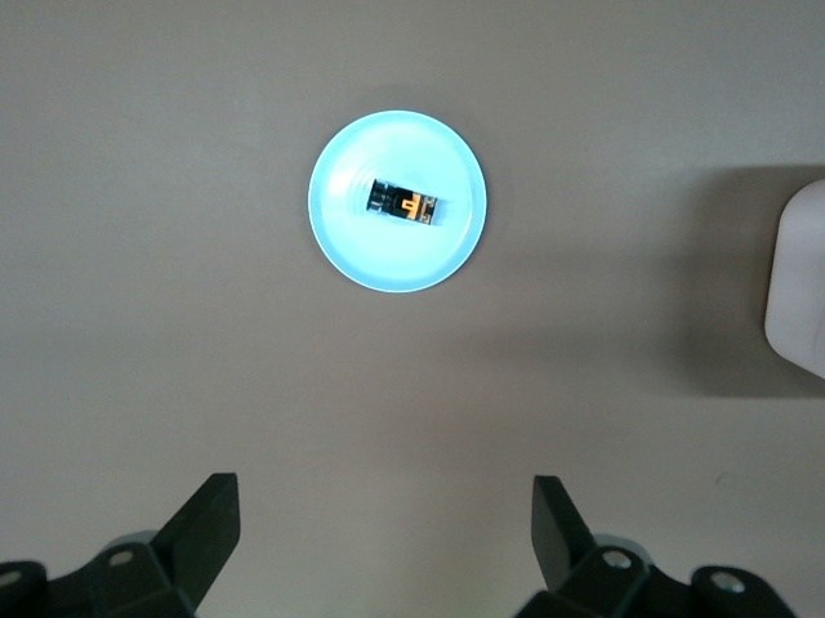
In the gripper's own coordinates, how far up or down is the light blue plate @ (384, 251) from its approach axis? Up: 9.7 centimeters.
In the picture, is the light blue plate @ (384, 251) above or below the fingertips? Above.
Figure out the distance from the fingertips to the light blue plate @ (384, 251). Approx. 40.2 centimeters.
